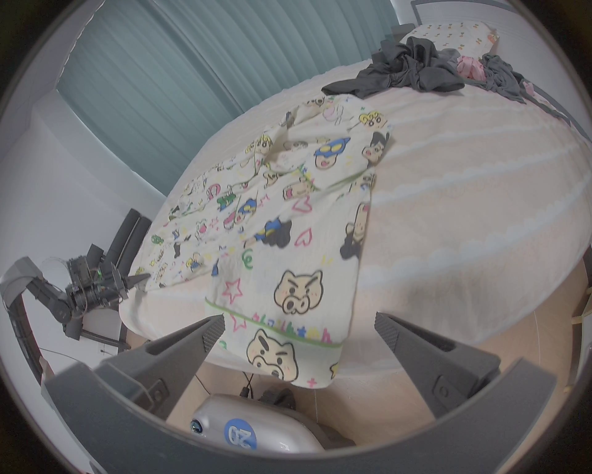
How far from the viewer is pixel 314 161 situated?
0.19m

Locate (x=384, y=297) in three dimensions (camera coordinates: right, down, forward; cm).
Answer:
(6.6, 4.5, 10.5)

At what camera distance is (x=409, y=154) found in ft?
0.52

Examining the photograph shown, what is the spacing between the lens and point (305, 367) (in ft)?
0.33

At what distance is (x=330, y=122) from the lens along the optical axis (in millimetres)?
221

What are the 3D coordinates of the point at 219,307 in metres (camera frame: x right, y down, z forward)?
(-0.088, 0.082, 0.166)

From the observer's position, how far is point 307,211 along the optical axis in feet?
0.53

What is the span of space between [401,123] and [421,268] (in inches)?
9.40

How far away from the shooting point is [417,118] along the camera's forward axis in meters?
0.18

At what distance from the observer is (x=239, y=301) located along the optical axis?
0.519ft

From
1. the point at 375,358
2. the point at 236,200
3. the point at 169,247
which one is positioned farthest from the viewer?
the point at 169,247

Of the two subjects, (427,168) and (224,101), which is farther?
(224,101)

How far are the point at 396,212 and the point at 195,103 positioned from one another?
73.20 inches

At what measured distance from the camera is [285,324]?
0.13 m

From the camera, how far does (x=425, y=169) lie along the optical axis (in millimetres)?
136

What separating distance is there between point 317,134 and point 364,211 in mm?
175

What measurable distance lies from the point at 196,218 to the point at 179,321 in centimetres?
22.6

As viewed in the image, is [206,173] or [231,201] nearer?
[231,201]

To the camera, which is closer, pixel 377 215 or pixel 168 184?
pixel 377 215

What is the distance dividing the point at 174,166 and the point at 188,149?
0.34 metres

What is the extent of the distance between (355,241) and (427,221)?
6.7 centimetres

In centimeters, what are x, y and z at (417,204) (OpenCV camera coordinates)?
(11.3, -3.0, 12.3)

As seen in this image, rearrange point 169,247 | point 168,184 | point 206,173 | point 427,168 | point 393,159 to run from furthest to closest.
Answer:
point 168,184 > point 206,173 > point 169,247 > point 393,159 > point 427,168
